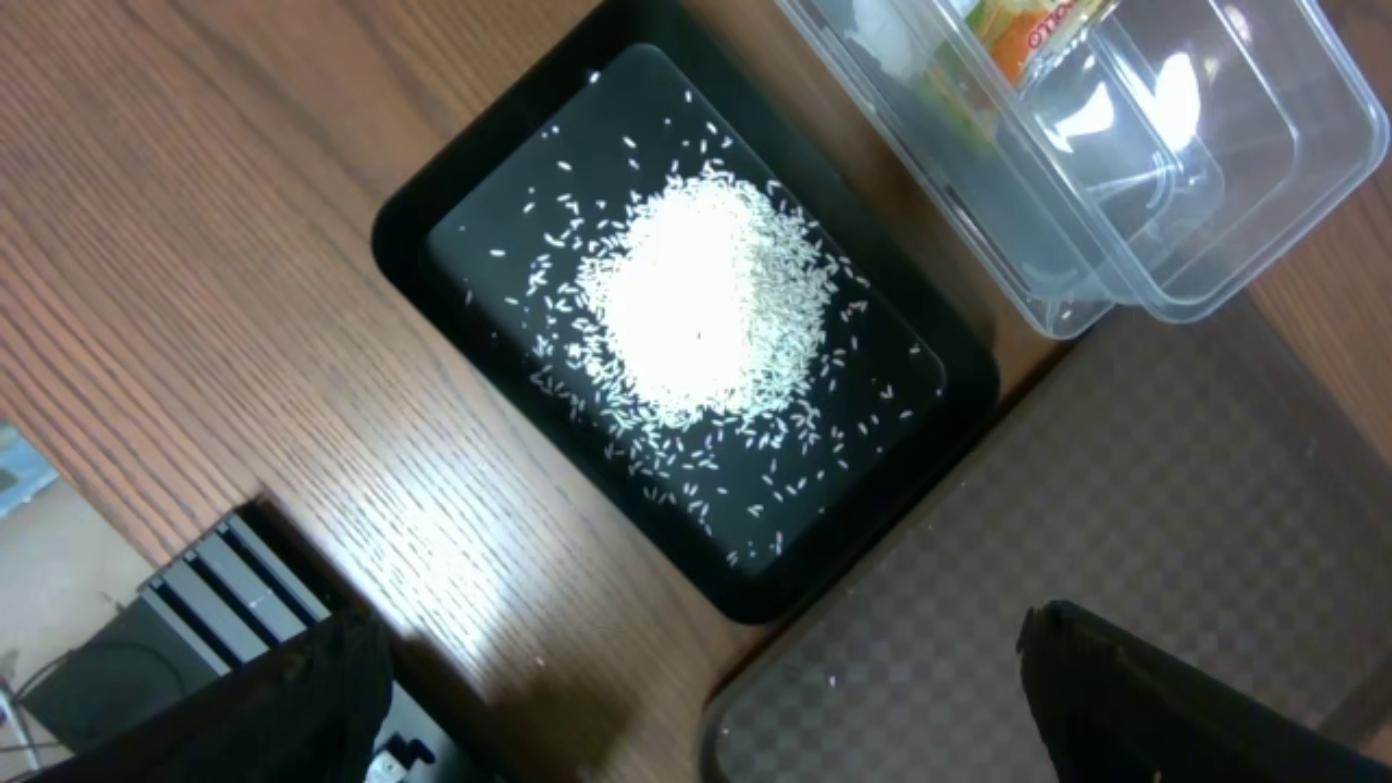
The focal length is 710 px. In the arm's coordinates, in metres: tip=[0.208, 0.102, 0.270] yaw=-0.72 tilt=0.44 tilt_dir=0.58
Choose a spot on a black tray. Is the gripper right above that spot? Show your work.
Black tray: pixel (668, 85)
Going straight down, the gripper lands at: (633, 436)
Offset right in the picture ≈ 0.015 m
Offset up in the picture ≈ 0.183 m
Picture right, in the arm's axes = (cos(yaw), sin(yaw)) = (cos(-0.72), sin(-0.72)) = (0.752, -0.659)
Picture up, in the arm's axes = (-sin(yaw), cos(yaw)) = (0.659, 0.752)
Move = offset right * picture right + offset up * picture up = 0.015 * (0.752, -0.659) + 0.183 * (0.659, 0.752) = (0.132, 0.128) m
Target = tip + move = (0.208, 0.102) + (0.132, 0.128) = (0.340, 0.230) m
Distance to move = sqrt(0.132^2 + 0.128^2) = 0.184 m
Lined up (within 0.02 m)? 0.184 >= 0.02, so no
